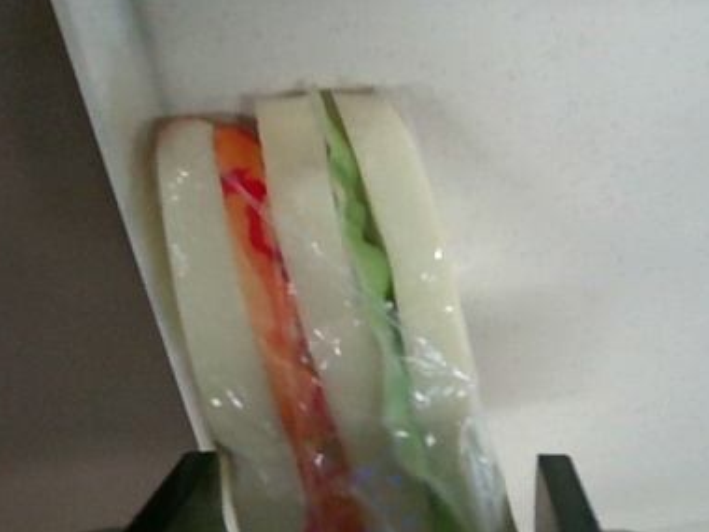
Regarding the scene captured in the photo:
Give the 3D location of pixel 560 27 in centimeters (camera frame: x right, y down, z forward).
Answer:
(4.2, -4.9, 14.2)

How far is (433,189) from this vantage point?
0.525ft

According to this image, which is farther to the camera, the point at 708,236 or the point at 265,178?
the point at 708,236

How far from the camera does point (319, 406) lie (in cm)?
13.2

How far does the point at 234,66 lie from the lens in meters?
0.144

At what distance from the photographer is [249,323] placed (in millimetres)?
136

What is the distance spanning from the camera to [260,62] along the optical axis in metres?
0.144

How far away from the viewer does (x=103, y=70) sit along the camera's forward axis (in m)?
0.139

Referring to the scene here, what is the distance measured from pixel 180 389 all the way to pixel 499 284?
0.272ft

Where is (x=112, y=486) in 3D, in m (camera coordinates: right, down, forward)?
(-0.065, 0.060, 0.207)

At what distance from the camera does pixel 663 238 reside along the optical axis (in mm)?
169

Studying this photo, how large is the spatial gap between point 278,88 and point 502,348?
0.086 metres

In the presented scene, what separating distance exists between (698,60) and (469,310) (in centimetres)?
7.8

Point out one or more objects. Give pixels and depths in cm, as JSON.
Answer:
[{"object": "sandwich", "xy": [329, 406], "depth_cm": 13.2}]

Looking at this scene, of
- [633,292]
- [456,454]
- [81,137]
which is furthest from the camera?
[633,292]

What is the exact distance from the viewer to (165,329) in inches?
6.68

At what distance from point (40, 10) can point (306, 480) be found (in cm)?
10.0

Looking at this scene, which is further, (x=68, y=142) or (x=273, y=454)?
(x=68, y=142)
